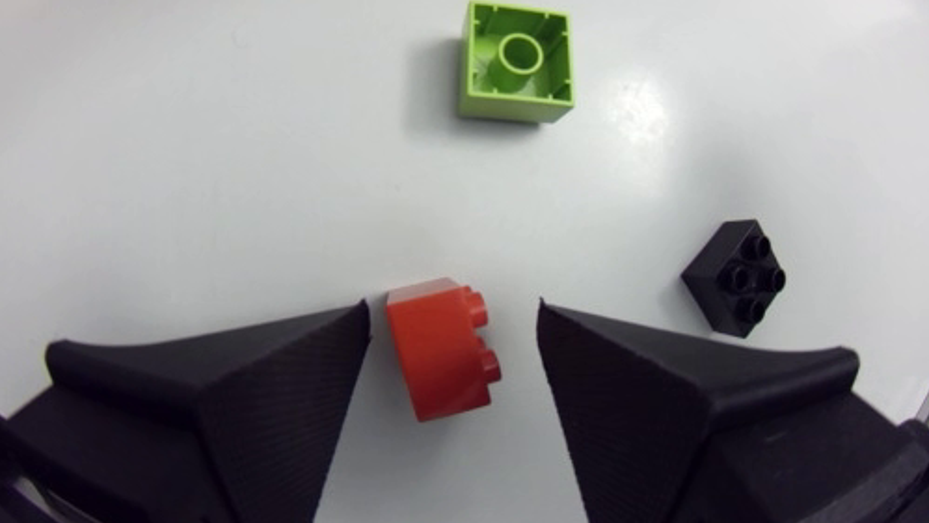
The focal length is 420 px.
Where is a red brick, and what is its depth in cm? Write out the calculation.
Location: (440, 354)
Opposite edges: (399, 358), (482, 337)
Size in the image = sqrt((482 - 399)^2 + (358 - 337)^2) = 86 px
True size: about 2.1 cm
Depth = focal length * true size / size in the image = 420 * 2.1 / 86 = 10.3 cm
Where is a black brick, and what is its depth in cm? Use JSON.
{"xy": [734, 280], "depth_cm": 11.9}
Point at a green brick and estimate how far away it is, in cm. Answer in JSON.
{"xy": [518, 62], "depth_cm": 12.5}
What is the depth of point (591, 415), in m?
0.071
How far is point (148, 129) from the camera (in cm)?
12.2
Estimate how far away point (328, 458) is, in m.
0.081
